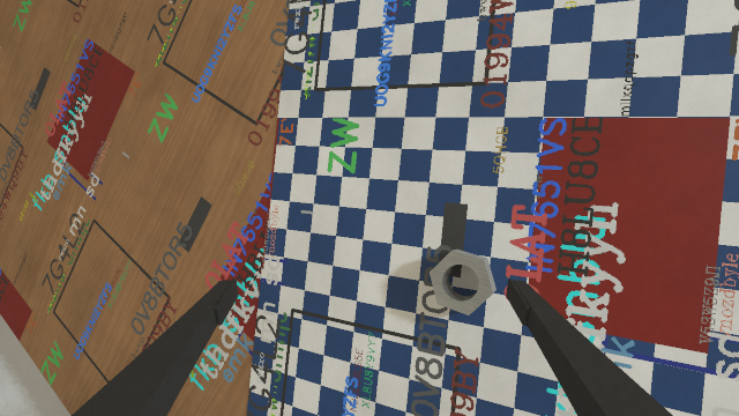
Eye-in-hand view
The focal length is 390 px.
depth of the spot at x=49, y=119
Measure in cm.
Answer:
41.7
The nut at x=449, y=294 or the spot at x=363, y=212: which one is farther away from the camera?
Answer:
spot at x=363, y=212
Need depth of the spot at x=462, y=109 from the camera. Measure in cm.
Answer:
24.1
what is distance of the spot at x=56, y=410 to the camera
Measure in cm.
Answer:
55.2
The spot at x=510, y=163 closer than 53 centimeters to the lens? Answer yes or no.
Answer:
yes
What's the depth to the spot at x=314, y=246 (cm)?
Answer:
27.8
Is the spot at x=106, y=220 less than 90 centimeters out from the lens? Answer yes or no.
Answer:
yes
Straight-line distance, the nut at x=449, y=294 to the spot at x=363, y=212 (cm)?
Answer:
7.9
